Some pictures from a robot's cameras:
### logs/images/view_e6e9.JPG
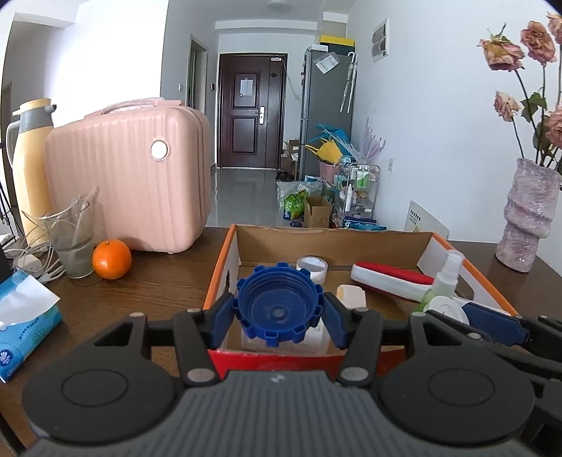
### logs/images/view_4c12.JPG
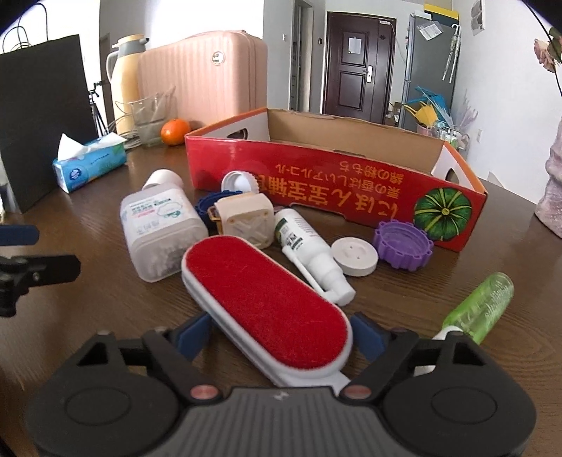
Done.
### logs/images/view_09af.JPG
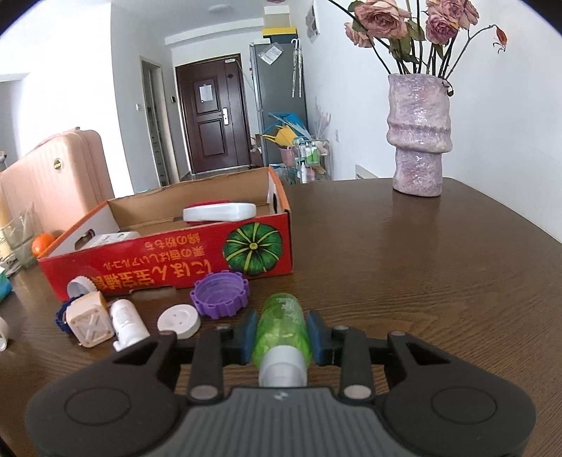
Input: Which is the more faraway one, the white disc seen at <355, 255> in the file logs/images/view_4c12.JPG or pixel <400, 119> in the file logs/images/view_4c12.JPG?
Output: Pixel <400, 119> in the file logs/images/view_4c12.JPG
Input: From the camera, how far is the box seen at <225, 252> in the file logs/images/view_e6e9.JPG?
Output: 11.7 inches
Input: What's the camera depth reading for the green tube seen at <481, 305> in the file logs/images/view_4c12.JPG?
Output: 5.7 inches
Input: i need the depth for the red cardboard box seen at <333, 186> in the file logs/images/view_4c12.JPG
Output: 9.7 inches
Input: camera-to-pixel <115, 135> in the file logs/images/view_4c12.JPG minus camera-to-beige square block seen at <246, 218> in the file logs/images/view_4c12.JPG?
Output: 6.5 inches
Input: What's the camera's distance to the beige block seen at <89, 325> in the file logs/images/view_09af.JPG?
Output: 7.6 inches
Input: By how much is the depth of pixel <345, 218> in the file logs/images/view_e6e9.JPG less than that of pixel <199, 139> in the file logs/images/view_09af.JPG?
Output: 91.4 inches
